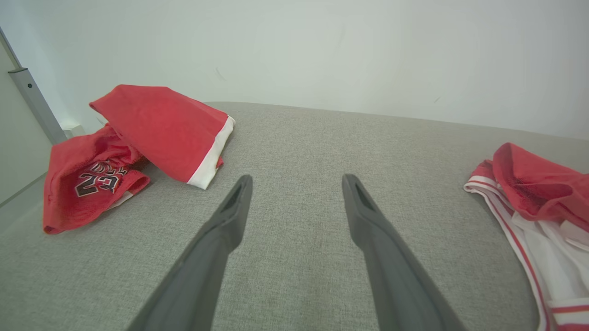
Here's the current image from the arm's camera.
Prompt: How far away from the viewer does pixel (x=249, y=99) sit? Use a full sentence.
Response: Pixel (x=249, y=99) appears at a camera distance of 632 millimetres.

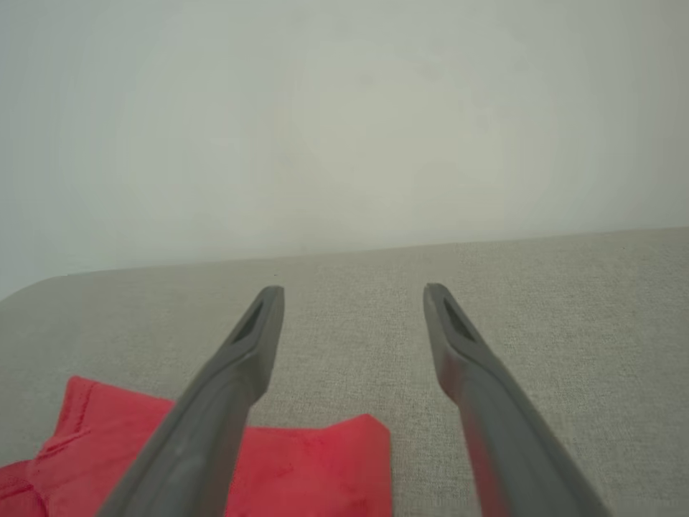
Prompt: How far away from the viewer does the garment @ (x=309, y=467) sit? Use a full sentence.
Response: The garment @ (x=309, y=467) appears at a camera distance of 188 millimetres.

